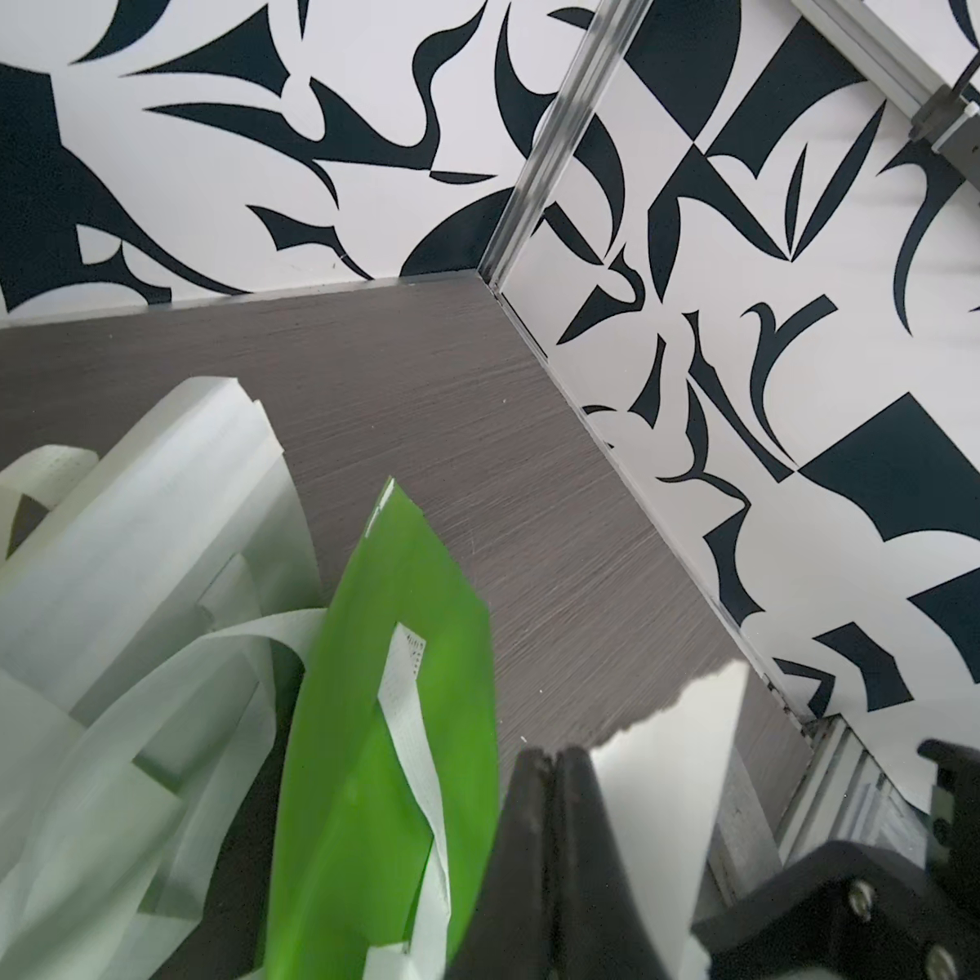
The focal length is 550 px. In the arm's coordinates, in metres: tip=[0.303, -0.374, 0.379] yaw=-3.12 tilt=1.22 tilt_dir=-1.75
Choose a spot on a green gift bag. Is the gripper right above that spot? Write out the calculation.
Green gift bag: pixel (389, 804)
Spot straight below the gripper: (347, 872)
Offset right in the picture ≈ 0.016 m
Offset up in the picture ≈ 0.024 m
Picture right, in the arm's axes = (cos(yaw), sin(yaw)) = (cos(-3.12), sin(-3.12)) = (-1.000, -0.022)
Picture up, in the arm's axes = (-sin(yaw), cos(yaw)) = (0.022, -1.000)
Move = offset right × picture right + offset up × picture up = 0.016 × (-1.000, -0.022) + 0.024 × (0.022, -1.000) = (-0.015, -0.024) m
Target = tip + move = (0.303, -0.374) + (-0.015, -0.024) = (0.288, -0.398) m
Distance to move = √((-0.015)² + (-0.024)²) = 0.028 m
Lined up (within 0.02 m)? 0.028 ≥ 0.02, so no
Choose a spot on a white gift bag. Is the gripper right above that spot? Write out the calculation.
White gift bag: pixel (2, 831)
Spot straight below the gripper: (347, 872)
Offset right in the picture ≈ -0.095 m
Offset up in the picture ≈ 0.002 m
Picture right, in the arm's axes = (cos(yaw), sin(yaw)) = (cos(-3.12), sin(-3.12)) = (-1.000, -0.022)
Picture up, in the arm's axes = (-sin(yaw), cos(yaw)) = (0.022, -1.000)
Move = offset right × picture right + offset up × picture up = -0.095 × (-1.000, -0.022) + 0.002 × (0.022, -1.000) = (0.095, 0.000) m
Target = tip + move = (0.303, -0.374) + (0.095, 0.000) = (0.398, -0.374) m
Distance to move = √(0.095² + 0.000²) = 0.095 m
Lined up (within 0.02 m)? 0.095 ≥ 0.02, so no
